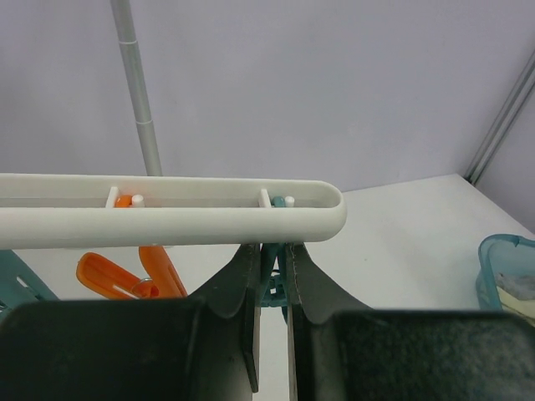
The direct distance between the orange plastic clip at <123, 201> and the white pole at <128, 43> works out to 350 mm.
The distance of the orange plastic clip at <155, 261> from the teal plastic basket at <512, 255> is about 673 mm.
